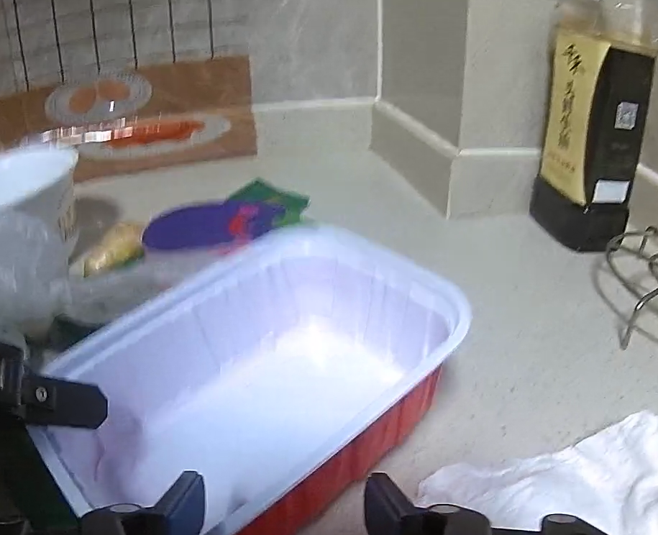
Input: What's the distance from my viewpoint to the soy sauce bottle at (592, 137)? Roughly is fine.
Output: 0.37 meters
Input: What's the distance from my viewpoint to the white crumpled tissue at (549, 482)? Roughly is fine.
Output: 0.22 meters
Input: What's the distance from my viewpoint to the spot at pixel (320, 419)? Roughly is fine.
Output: 0.25 meters
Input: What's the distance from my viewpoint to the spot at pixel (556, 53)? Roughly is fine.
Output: 0.39 meters
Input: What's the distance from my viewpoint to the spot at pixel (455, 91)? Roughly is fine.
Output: 0.44 meters
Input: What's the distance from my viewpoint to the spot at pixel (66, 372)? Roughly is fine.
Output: 0.21 meters
